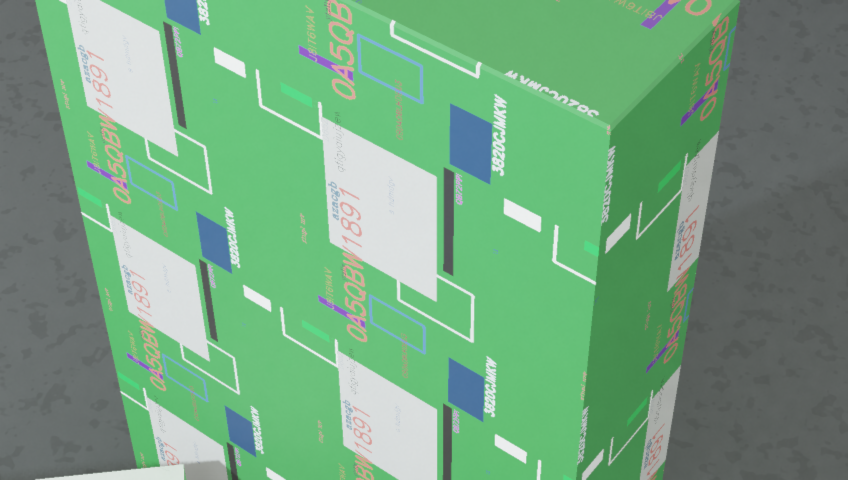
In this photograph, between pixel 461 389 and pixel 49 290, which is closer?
pixel 461 389

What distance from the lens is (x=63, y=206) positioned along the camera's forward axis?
2.491 ft

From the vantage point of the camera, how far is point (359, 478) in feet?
1.707

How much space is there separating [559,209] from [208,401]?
210mm

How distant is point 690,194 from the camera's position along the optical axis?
416mm

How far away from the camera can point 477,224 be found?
1.322 ft

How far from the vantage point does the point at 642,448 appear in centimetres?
48.3

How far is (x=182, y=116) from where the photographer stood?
457 mm

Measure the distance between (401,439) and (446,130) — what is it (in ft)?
0.428

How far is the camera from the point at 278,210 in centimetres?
45.5

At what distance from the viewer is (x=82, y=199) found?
524mm

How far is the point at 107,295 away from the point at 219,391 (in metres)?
0.049

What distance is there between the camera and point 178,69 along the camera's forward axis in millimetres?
444

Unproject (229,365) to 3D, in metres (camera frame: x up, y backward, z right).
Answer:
(-0.039, -0.529, -0.060)

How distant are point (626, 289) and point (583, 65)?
66mm

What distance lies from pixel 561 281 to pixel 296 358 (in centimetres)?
12.7

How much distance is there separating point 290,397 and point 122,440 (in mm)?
175

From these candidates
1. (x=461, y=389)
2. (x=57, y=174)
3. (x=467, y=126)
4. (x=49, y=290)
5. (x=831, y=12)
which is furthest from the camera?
(x=831, y=12)

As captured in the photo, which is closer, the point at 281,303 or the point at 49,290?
the point at 281,303

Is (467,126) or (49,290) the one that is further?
(49,290)

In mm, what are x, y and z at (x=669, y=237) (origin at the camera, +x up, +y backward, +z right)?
(1, -417, 60)

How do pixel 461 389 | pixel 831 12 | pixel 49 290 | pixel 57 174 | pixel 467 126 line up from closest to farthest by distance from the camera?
pixel 467 126, pixel 461 389, pixel 49 290, pixel 57 174, pixel 831 12

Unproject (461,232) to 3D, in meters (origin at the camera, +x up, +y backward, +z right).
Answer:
(0.002, -0.409, 0.009)
